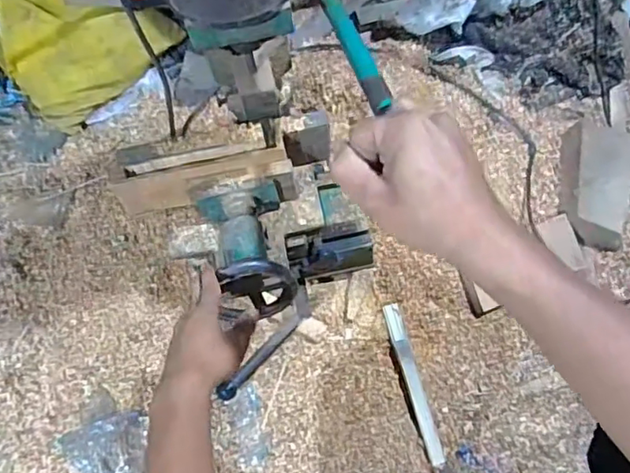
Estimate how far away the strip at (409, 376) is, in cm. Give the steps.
Endpoints: (387, 304), (439, 470)
True size ≈ 27.0 cm
Apparent size = √((439 - 387)² + (470 - 304)²) = 174 px
Focal length ≈ 560 px
Depth = focal length · true size / apparent size = 560 · 27.0 / 174 = 86.9 cm
